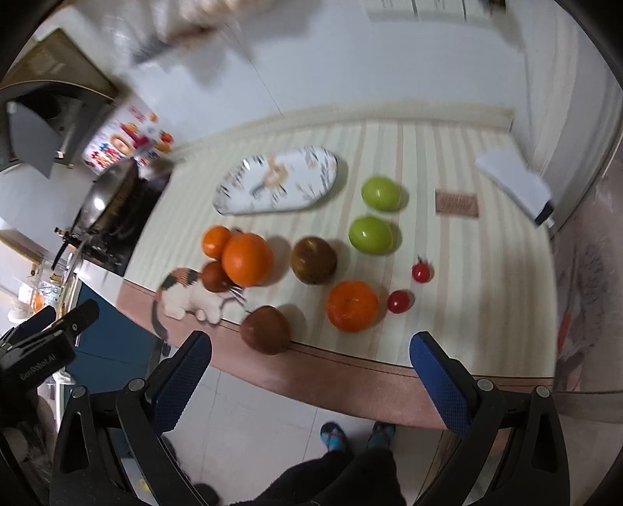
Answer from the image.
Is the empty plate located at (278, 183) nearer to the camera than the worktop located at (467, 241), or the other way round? the worktop
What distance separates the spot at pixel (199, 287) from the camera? 0.432 metres
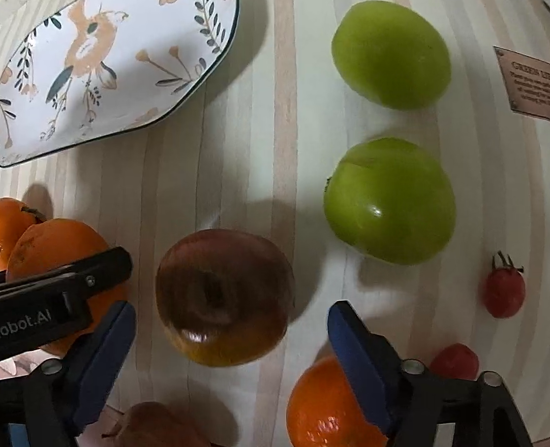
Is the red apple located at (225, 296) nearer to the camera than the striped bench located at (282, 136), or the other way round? the red apple
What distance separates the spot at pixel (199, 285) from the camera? 0.107 metres
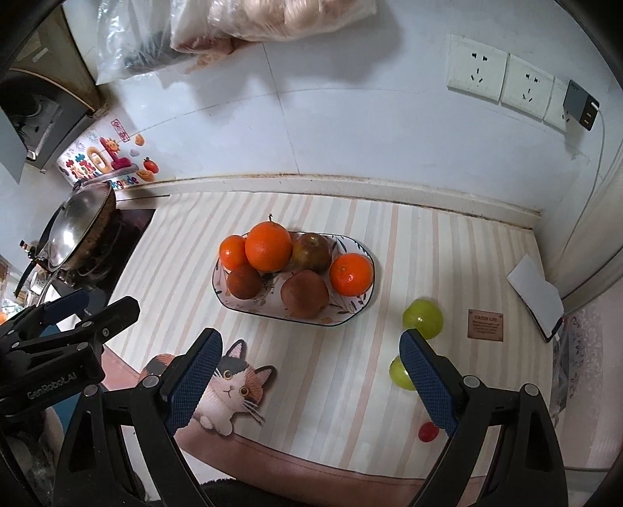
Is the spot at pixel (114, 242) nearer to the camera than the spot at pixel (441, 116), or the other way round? the spot at pixel (441, 116)
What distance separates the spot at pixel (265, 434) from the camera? 0.289 metres
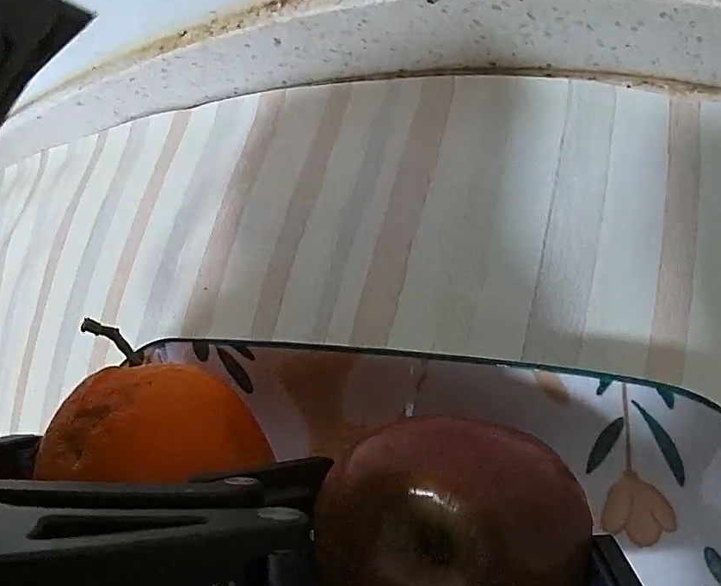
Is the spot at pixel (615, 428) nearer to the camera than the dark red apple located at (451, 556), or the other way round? the dark red apple located at (451, 556)
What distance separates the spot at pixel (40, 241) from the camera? 0.309 metres
